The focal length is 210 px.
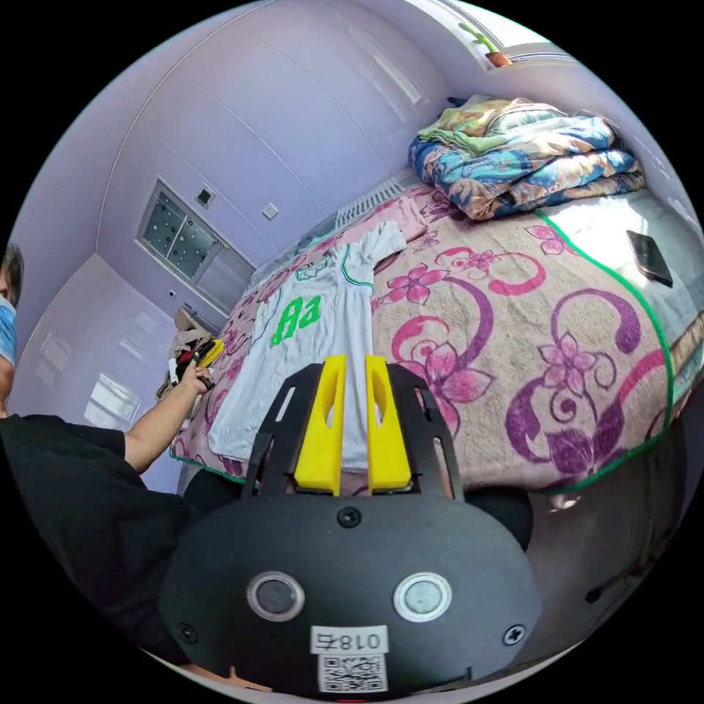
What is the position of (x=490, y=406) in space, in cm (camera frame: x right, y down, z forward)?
(15.1, 5.3, 19.7)

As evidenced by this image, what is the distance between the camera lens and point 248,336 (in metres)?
0.814

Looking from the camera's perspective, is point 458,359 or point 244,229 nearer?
point 458,359

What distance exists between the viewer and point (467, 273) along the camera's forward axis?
0.320 m

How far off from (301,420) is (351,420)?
0.732 ft

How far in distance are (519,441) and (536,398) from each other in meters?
0.049

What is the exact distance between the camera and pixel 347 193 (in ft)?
3.965

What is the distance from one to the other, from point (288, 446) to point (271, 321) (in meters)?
0.710

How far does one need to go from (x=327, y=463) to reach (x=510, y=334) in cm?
26.8

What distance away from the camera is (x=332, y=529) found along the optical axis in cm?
4.1

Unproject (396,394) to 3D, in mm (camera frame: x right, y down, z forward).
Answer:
(19, 16, 89)

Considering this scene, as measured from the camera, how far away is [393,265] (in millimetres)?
473

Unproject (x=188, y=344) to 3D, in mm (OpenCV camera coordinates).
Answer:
(-2066, -178, 2091)

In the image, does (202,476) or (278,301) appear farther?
(278,301)

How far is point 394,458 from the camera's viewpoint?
2.56 inches

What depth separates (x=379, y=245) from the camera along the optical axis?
20.38 inches

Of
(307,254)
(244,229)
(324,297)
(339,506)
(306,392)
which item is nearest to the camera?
(339,506)

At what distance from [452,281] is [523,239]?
18.2 centimetres

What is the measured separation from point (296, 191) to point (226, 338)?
1164mm

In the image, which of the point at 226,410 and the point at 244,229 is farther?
the point at 244,229

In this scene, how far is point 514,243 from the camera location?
283 mm

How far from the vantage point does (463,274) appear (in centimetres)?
32.3

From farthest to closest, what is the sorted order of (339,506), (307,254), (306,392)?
(307,254) → (306,392) → (339,506)
